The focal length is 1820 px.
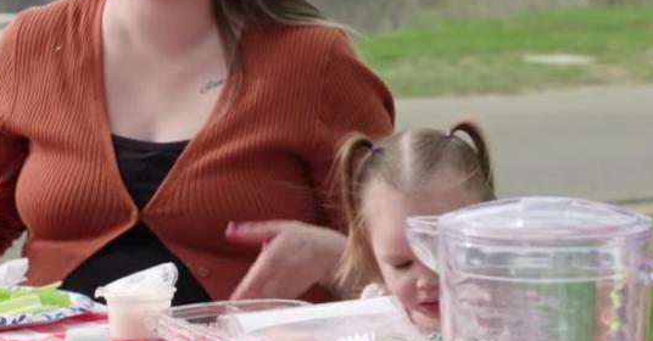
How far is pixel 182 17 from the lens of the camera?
3.66 meters

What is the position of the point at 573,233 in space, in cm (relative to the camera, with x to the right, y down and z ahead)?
(22, 5, 158)

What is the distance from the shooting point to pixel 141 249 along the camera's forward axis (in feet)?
11.6

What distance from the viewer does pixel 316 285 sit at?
11.1ft

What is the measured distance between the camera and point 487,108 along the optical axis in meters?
12.0

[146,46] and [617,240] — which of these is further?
[146,46]

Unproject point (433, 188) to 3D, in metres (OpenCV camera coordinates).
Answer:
(0.17, 0.03, 2.92)

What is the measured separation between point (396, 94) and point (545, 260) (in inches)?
411

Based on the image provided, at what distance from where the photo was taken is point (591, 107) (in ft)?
39.9

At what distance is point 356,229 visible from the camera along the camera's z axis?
3.06 metres

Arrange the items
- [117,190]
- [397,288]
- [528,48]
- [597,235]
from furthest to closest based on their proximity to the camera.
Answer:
[528,48]
[117,190]
[397,288]
[597,235]

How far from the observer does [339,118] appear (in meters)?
3.60

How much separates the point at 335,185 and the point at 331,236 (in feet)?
0.36

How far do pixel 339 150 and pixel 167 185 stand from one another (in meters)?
0.37

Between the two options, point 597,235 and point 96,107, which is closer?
point 597,235

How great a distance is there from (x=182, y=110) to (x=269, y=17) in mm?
264

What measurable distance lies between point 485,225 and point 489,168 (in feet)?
4.72

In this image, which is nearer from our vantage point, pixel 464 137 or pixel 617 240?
pixel 617 240

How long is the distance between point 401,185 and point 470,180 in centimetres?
12

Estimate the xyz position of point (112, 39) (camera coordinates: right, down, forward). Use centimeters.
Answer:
(-43, -26, 369)

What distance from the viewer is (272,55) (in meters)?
3.61

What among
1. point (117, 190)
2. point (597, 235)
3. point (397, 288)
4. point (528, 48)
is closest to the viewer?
point (597, 235)

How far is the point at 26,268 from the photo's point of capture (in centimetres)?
321
